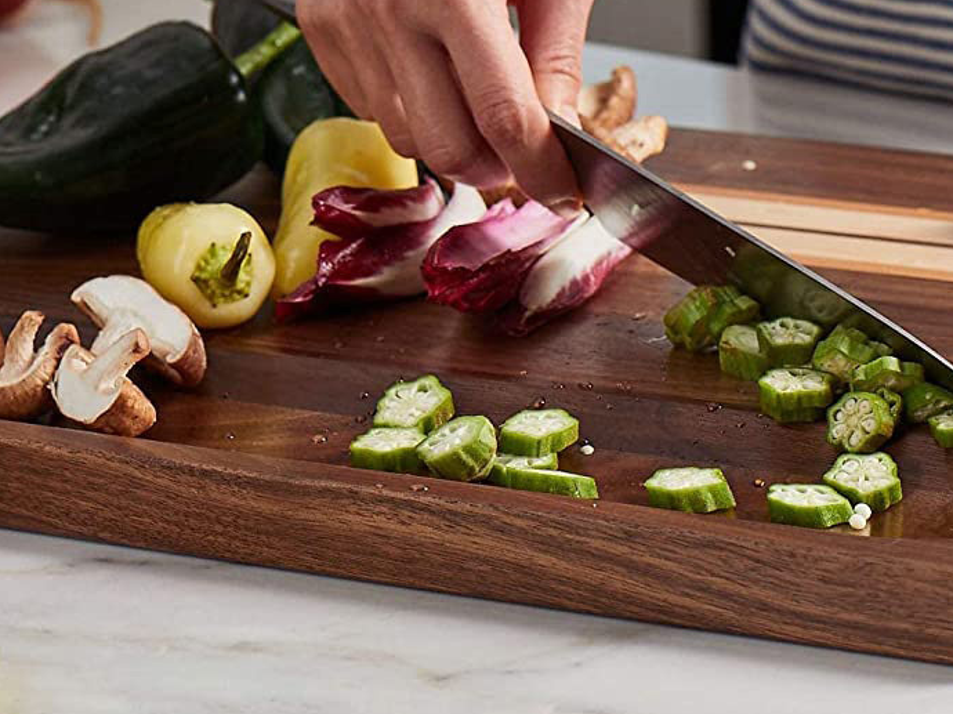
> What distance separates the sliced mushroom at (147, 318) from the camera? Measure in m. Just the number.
1.165
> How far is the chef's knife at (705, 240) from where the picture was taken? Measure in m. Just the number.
1.192
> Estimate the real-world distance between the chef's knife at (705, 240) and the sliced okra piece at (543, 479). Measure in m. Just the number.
0.143
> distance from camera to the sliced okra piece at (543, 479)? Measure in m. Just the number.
1.078
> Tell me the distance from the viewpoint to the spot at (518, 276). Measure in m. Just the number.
1.220
